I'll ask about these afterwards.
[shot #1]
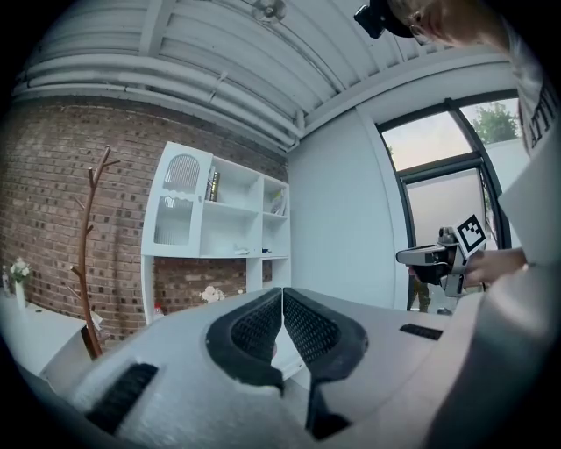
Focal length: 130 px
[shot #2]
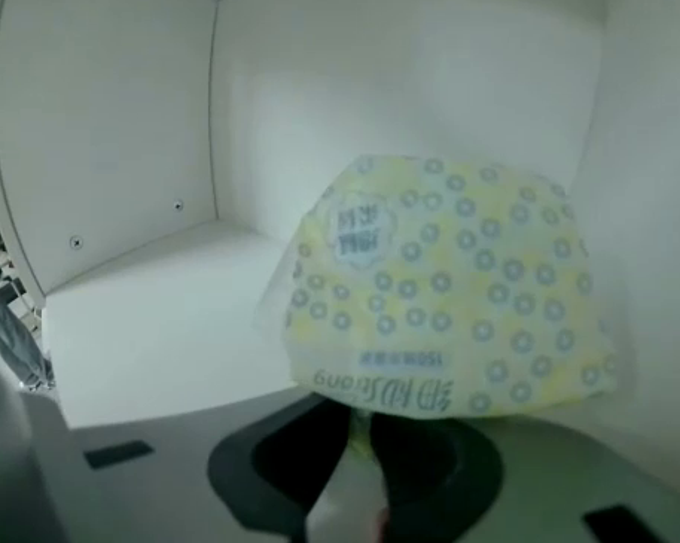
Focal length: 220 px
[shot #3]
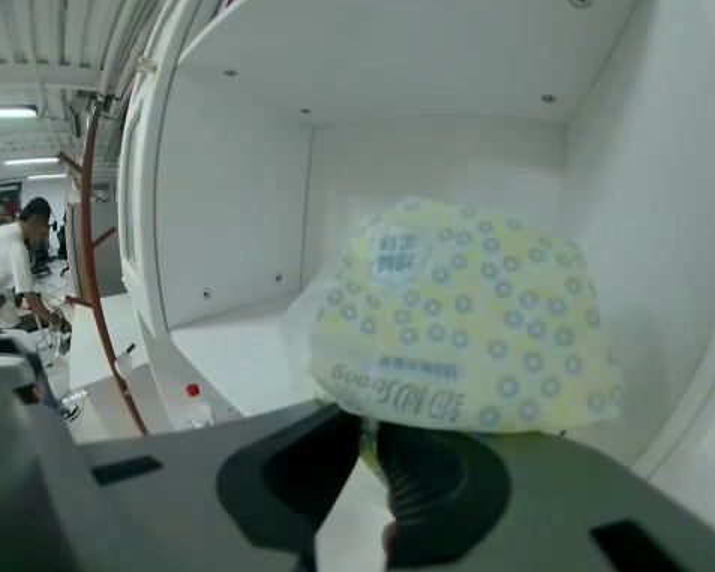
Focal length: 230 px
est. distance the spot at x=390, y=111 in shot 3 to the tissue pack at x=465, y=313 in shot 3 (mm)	307
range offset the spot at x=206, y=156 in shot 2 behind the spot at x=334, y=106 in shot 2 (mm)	104
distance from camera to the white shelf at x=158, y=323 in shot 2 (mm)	138
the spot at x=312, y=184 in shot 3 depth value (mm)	367
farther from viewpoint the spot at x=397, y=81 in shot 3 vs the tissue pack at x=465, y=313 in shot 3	spot at x=397, y=81 in shot 3
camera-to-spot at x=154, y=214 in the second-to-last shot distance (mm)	229
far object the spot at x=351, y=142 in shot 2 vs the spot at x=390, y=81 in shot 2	spot at x=351, y=142 in shot 2
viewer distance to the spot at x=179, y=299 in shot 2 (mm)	163
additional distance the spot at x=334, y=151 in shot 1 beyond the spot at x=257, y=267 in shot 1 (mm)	294
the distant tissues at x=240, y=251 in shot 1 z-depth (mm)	918
